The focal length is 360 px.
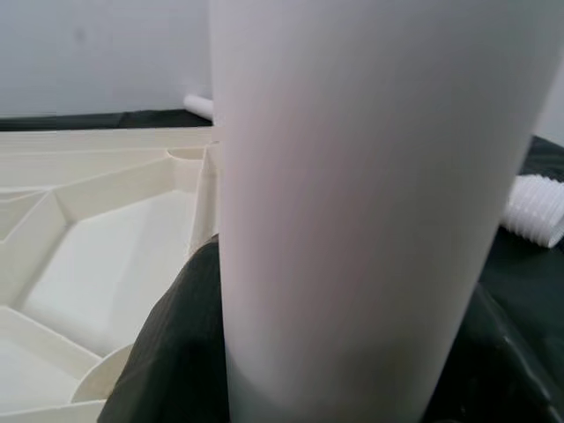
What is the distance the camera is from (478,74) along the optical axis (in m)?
0.040

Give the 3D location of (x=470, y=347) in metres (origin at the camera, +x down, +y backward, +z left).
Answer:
(0.023, -0.057, -0.031)

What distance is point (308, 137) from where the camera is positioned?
1.71 inches

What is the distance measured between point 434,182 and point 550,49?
0.020 m

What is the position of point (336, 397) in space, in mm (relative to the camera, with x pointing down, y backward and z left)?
(29, -55, -8)

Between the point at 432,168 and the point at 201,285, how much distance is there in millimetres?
43

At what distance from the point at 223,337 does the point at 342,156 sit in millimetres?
37

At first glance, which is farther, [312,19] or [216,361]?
[216,361]

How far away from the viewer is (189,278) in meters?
0.066

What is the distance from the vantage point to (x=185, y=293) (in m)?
0.063

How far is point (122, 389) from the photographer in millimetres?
53

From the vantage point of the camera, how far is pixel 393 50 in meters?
0.039

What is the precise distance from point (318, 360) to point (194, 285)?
1.00 inches

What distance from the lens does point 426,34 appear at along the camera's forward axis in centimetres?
3.8

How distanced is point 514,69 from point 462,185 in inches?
0.58

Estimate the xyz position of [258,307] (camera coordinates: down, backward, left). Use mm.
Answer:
(15, -52, 3)

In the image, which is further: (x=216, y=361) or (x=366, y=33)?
(x=216, y=361)

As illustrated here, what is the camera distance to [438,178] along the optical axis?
4.6cm

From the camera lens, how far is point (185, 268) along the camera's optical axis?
71mm
